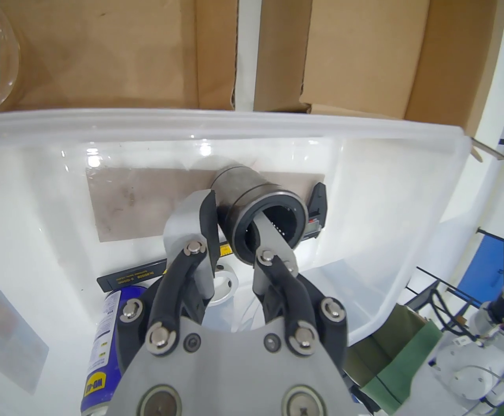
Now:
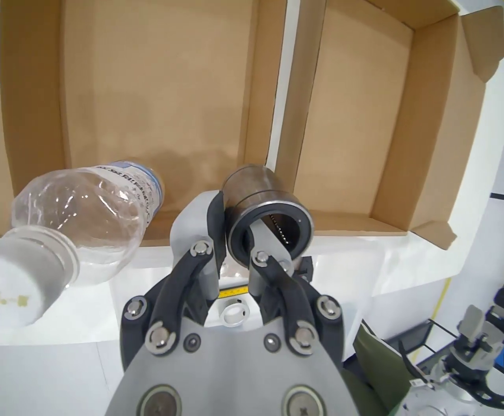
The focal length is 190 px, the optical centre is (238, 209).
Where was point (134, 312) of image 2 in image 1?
on the gripper
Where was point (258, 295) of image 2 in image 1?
on the gripper
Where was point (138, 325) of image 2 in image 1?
on the gripper
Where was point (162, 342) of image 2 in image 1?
on the gripper
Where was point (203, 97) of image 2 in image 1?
out of view
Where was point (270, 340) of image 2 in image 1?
on the gripper
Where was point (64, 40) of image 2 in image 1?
out of view
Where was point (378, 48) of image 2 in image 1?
out of view
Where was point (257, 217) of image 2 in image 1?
moved
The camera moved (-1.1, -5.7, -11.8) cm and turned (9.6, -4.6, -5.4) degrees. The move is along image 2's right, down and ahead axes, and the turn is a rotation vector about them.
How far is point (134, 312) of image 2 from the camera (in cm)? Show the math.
Same point in image 1: it moves with the camera, so can't triangulate
Depth ≈ 7.2 cm
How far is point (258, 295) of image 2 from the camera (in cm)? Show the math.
Same point in image 1: it moves with the camera, so can't triangulate
Depth ≈ 9.3 cm
